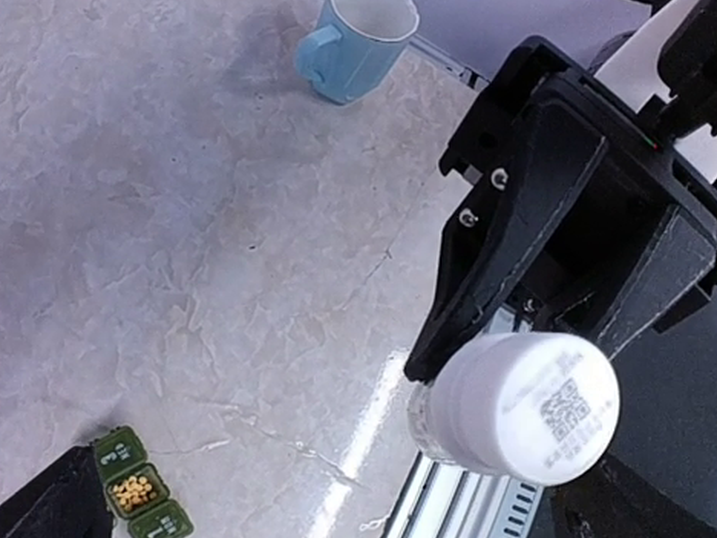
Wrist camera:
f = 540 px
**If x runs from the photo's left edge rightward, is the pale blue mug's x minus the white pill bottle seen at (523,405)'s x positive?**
no

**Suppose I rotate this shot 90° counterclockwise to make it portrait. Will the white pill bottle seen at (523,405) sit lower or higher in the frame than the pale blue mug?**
higher

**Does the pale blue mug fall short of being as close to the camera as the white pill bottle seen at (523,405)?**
yes

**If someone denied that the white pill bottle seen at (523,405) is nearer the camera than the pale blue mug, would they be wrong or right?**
wrong

